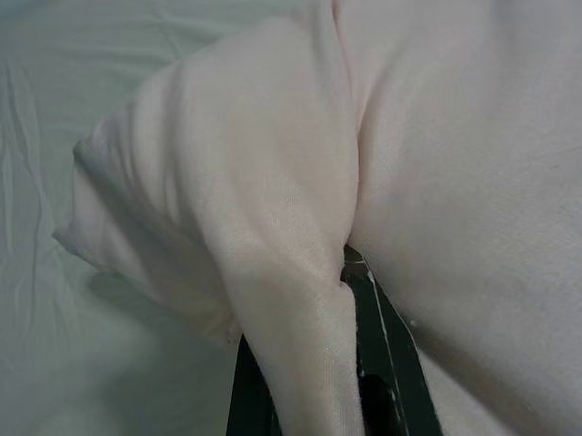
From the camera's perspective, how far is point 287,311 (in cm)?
6.5

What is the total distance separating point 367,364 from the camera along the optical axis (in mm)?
65

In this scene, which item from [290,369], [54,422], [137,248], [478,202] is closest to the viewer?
[290,369]

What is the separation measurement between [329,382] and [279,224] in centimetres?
3.1

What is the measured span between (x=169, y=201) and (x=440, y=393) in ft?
0.240

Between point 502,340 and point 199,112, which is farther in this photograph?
point 199,112

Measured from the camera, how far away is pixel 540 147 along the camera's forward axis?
92mm

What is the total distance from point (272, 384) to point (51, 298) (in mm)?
377

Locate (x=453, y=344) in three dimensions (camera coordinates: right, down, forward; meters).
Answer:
(0.033, 0.025, 0.076)

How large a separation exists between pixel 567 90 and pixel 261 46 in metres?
0.090

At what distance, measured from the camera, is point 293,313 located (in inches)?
2.53

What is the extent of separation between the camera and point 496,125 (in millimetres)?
98

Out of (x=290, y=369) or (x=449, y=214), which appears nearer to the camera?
(x=290, y=369)

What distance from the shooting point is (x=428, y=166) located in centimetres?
9.8

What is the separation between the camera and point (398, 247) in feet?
0.306

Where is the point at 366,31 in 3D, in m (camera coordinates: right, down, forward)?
(0.026, -0.064, 0.130)

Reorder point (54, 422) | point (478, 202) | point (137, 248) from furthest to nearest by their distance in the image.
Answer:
point (54, 422)
point (137, 248)
point (478, 202)

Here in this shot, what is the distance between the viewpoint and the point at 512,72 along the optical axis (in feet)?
0.354

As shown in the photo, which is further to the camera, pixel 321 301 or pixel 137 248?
pixel 137 248

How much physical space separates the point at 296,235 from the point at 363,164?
0.039 meters

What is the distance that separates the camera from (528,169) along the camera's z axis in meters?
0.089

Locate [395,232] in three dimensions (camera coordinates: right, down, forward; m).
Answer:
(0.026, 0.003, 0.095)
